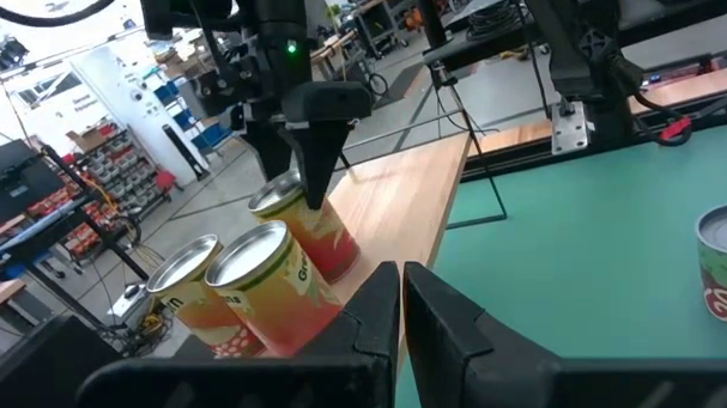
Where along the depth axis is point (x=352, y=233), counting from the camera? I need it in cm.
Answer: 42.8cm
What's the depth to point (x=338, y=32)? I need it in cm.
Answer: 496.1cm
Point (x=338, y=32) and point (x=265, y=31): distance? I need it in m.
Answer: 5.087m
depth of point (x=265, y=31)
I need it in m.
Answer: 0.309m
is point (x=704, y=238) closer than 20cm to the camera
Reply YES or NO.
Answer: NO
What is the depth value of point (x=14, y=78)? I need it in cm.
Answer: 426.8cm
